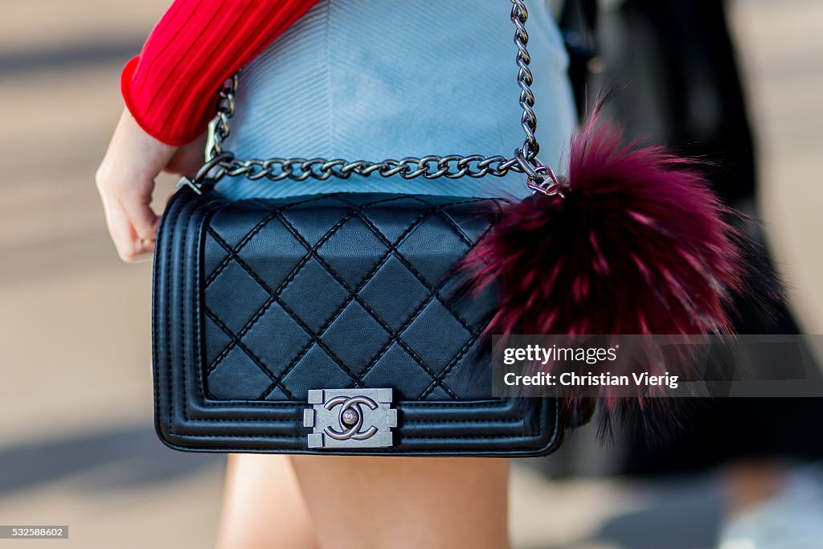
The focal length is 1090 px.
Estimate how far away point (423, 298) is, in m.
0.67
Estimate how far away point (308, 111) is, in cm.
67.4
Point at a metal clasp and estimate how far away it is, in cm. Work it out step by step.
Location: (350, 418)
Edges: (303, 418), (397, 417)
Apparent size = √((397 − 303)² + (418 − 417)²) = 94 px
True size ≈ 5.8 cm
Depth = focal length × true size / apparent size = 1090 × 5.8 / 94 = 67.3 cm
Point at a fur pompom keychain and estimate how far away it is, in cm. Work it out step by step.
Location: (618, 247)
Edges: (460, 263), (759, 250)
Apparent size = √((759 − 460)² + (263 − 250)²) = 299 px
True size ≈ 17.6 cm
Depth = focal length × true size / apparent size = 1090 × 17.6 / 299 = 64.2 cm
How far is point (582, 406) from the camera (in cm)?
67.2
